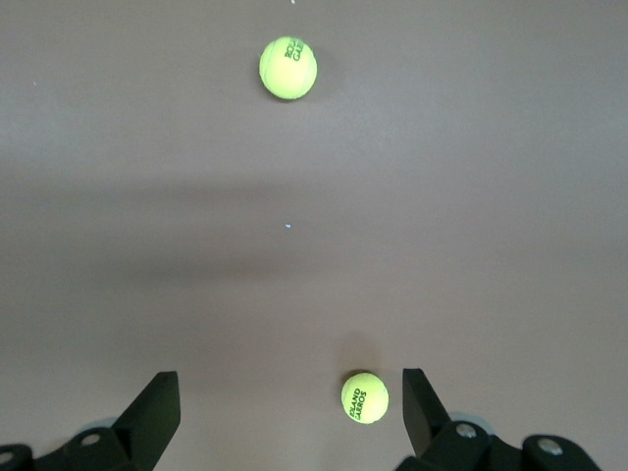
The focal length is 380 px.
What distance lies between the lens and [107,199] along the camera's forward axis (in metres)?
0.507

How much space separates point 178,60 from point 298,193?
0.226m

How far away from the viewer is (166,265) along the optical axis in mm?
531

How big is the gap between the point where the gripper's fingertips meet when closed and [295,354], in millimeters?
423

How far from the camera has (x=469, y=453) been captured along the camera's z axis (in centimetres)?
9.4

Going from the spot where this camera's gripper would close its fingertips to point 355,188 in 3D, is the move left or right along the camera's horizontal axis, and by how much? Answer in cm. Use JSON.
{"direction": "right", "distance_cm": 6.4}

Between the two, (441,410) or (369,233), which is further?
(369,233)

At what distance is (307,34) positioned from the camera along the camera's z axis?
473 mm

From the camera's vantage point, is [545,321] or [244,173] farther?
[545,321]

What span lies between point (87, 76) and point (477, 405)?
73.3 cm

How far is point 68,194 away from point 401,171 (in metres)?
0.449

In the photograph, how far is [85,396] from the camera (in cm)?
57.0

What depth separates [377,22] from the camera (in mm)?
473

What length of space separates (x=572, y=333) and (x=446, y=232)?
0.267 m

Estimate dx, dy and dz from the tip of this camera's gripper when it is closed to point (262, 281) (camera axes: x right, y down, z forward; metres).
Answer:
(-0.066, 0.003, 0.378)

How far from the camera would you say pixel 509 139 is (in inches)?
20.17

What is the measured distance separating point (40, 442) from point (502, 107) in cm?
83.9

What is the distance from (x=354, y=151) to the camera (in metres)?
0.507

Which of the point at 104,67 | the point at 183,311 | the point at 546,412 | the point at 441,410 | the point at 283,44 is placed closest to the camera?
the point at 441,410

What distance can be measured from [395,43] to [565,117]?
0.252 metres

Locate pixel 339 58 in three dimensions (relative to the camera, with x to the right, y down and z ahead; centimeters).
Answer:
(2.9, -22.7, 48.1)

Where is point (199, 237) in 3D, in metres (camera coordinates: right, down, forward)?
(-0.161, 0.001, 0.524)

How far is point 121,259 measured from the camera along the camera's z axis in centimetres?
52.6

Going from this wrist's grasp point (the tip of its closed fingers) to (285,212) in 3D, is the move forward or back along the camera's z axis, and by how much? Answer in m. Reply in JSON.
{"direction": "forward", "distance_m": 0.358}

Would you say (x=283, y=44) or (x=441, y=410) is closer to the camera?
(x=441, y=410)

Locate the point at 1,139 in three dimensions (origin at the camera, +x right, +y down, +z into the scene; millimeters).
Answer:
(-405, -125, 484)

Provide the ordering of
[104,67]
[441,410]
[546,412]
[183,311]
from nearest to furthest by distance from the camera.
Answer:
1. [441,410]
2. [104,67]
3. [183,311]
4. [546,412]
